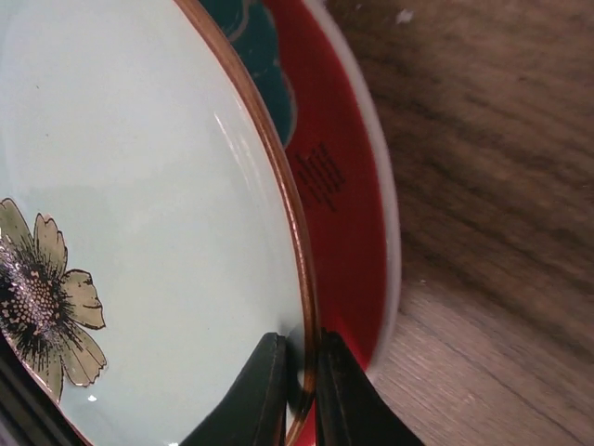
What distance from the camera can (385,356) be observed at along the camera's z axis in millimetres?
124

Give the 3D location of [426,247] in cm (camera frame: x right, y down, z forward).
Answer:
(4.2, 0.8, 11.5)

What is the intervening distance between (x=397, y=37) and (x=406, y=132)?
28mm

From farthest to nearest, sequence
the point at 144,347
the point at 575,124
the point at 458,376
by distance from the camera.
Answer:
the point at 144,347 > the point at 458,376 > the point at 575,124

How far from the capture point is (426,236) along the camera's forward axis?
11.4 centimetres

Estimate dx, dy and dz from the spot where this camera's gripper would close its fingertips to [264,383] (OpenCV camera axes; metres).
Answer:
(-0.007, -0.006, -0.030)

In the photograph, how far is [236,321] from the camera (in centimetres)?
11.9

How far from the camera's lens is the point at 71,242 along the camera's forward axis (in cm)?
15.9

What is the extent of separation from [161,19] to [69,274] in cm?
12.2

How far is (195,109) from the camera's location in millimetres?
105

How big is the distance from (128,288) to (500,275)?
13.6 centimetres

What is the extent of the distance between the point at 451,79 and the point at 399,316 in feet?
0.25

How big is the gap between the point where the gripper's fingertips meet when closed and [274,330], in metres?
0.01

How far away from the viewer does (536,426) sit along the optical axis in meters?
0.11

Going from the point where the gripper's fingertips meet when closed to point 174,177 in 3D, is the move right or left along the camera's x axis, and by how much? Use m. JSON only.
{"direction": "left", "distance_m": 0.042}

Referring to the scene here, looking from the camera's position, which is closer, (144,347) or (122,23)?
(122,23)

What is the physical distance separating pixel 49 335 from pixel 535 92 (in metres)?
0.22

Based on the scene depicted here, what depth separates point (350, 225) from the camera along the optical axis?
102 millimetres

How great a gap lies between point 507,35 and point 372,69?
3.7 centimetres

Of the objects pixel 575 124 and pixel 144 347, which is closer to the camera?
pixel 575 124

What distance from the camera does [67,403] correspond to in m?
0.17

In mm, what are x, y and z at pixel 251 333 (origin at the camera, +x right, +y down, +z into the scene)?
(-14, 35, 116)

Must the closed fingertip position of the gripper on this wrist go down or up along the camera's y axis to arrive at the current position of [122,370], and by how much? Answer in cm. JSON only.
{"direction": "down", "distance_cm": 3.0}

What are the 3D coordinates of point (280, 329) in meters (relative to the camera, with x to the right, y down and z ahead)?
(-0.004, 0.031, 0.106)

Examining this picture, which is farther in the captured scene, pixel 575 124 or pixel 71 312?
pixel 71 312

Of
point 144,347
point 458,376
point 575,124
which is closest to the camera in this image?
point 575,124

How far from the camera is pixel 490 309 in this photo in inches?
4.31
